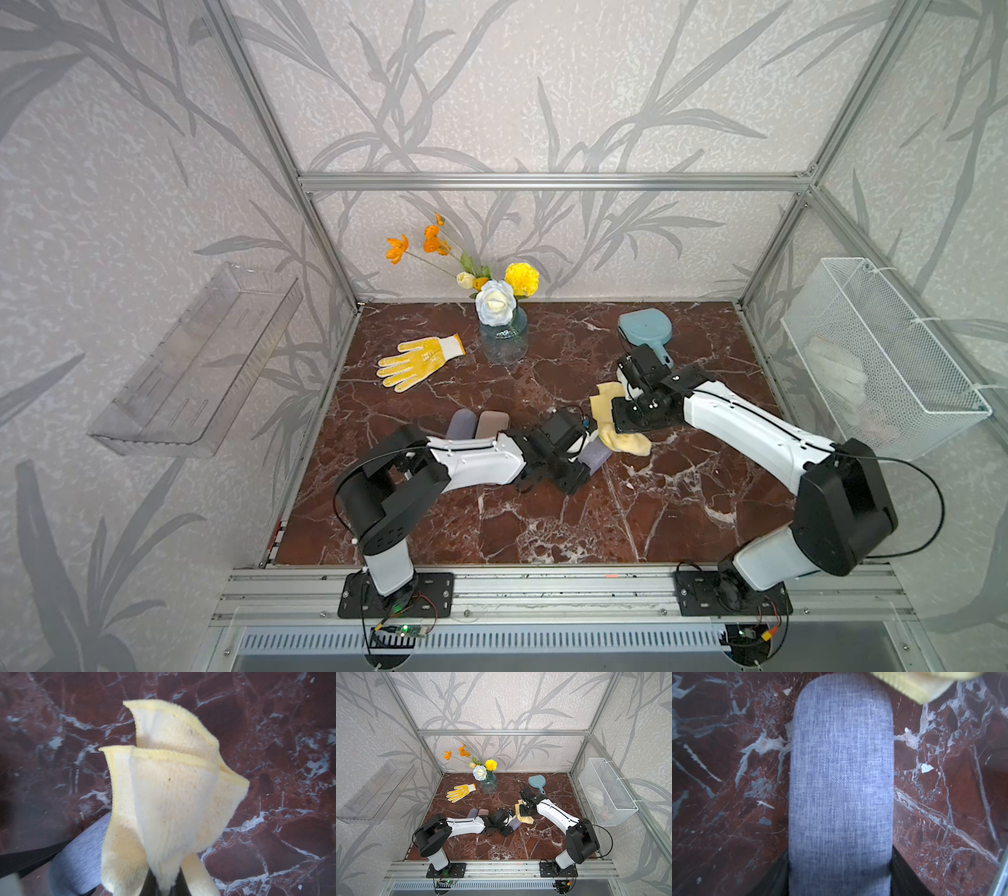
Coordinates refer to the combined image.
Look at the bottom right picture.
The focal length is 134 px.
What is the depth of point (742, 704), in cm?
10.1
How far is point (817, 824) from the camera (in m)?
0.070
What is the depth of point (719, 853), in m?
0.091
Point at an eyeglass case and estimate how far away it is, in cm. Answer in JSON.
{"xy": [841, 781], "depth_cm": 7.0}
